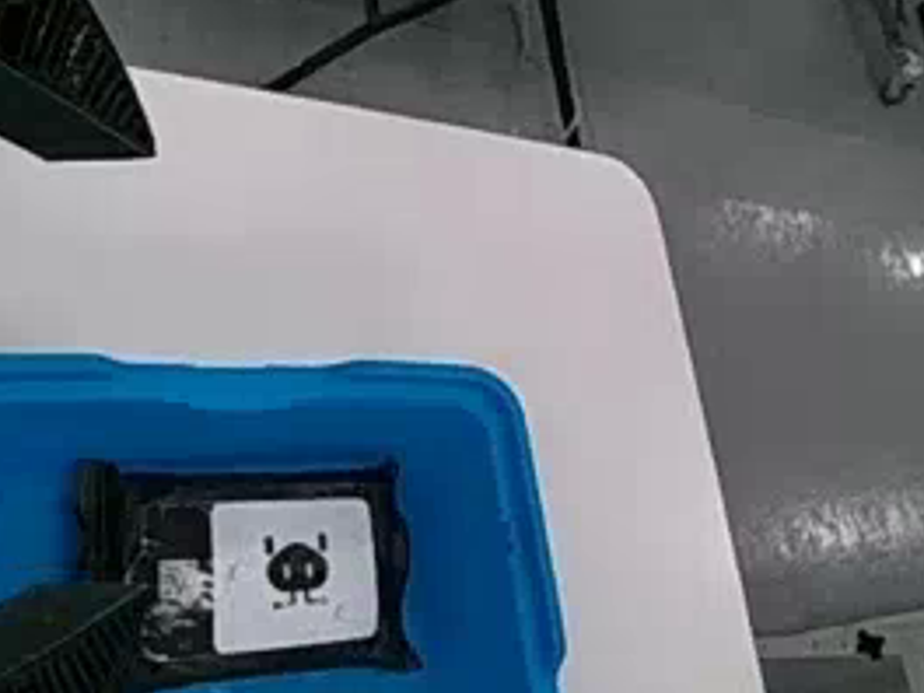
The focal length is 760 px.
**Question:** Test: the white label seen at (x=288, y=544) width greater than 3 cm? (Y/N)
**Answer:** Y

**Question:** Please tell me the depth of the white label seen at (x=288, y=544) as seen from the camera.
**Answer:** 30.7 cm

